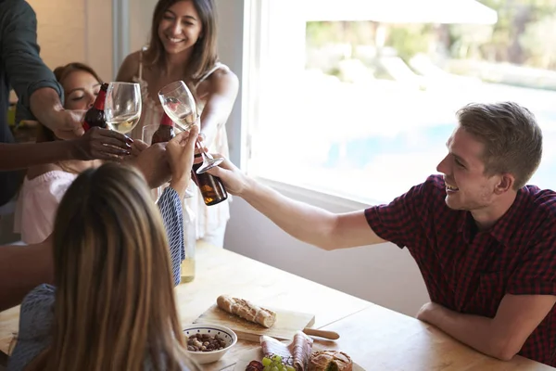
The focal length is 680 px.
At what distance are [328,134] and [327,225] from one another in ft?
4.06

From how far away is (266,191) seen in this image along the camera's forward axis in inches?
82.0

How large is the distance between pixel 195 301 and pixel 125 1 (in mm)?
2396

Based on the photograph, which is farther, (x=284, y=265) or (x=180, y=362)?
(x=284, y=265)

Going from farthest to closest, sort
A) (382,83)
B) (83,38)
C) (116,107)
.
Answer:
(83,38) > (382,83) > (116,107)

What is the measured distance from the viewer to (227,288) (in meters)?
1.86

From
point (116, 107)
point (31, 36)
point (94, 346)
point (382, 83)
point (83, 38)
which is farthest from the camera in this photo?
point (83, 38)

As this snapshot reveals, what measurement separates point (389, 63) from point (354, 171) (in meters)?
0.51

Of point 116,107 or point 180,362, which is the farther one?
point 116,107

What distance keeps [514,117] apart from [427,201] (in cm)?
34

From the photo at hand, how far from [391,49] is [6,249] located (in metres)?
1.99

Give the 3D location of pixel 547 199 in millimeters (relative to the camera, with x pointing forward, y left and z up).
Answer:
(1729, -685, -37)

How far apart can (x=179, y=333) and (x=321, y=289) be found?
90cm

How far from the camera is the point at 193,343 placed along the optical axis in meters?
1.47

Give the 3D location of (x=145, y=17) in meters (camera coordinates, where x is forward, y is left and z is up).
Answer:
(3.64, 0.71, 0.90)

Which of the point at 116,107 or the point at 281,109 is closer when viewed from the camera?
the point at 116,107

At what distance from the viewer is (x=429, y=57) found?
279 cm

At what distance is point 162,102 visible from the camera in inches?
61.2

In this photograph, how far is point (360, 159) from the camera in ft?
10.2

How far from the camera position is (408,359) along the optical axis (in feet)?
5.00

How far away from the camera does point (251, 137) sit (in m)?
3.33

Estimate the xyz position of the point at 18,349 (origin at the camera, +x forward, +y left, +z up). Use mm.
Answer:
(1161, 443, -280)

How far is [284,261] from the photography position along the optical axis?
3.30 metres
